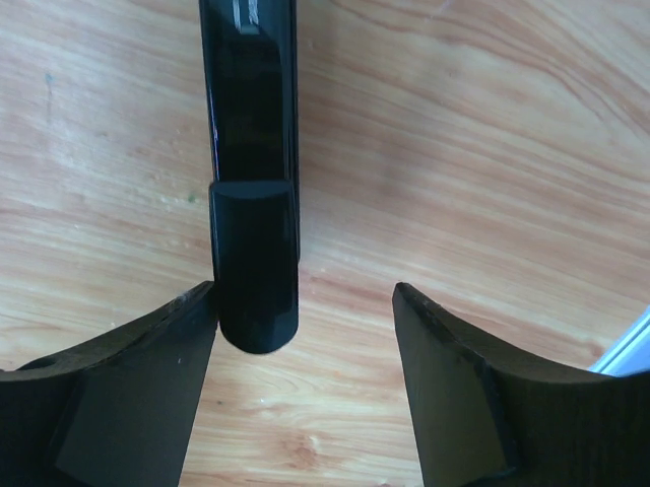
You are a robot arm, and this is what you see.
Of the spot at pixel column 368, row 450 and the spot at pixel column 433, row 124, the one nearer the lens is the spot at pixel column 433, row 124.
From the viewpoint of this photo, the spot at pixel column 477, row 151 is 18 cm away.
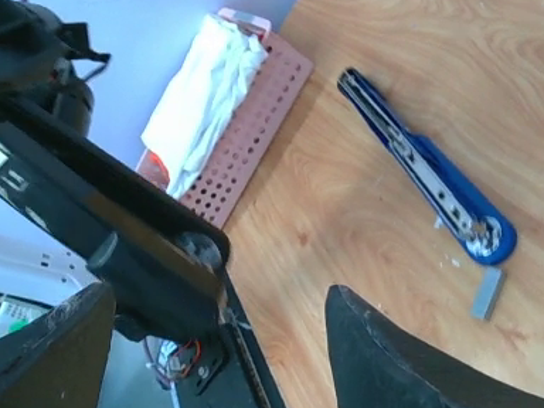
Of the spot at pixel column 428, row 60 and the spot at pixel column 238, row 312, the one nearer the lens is the spot at pixel column 428, row 60.
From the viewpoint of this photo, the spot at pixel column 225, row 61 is 67 cm away.
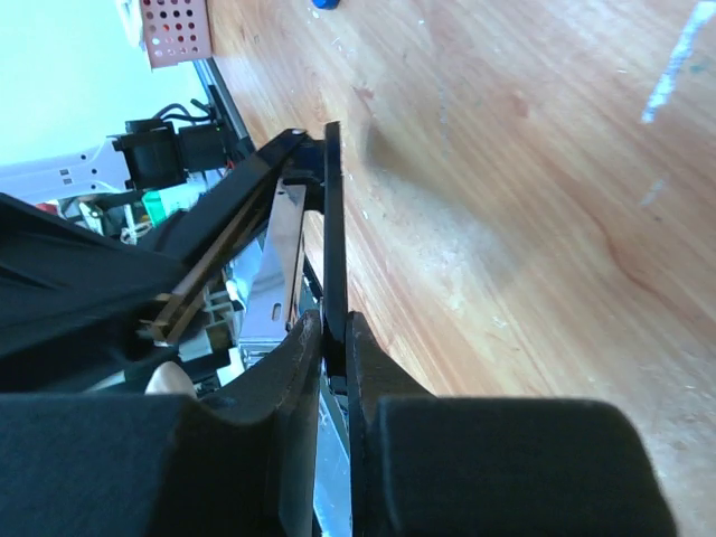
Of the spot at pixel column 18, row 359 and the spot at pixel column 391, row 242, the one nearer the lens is the spot at pixel column 18, row 359.
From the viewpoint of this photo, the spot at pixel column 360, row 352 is 10 cm away.
